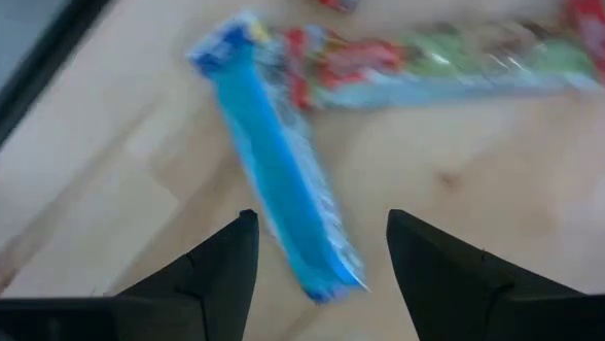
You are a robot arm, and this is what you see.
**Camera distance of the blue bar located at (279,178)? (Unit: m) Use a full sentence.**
The range from the camera to the blue bar located at (279,178) is 0.139 m.

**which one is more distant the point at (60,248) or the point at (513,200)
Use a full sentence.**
Between the point at (60,248) and the point at (513,200), the object deeper in the scene is the point at (60,248).

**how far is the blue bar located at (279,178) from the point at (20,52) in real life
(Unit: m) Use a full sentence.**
A straight line from the point at (20,52) to the blue bar located at (279,178) would be 0.152 m long.

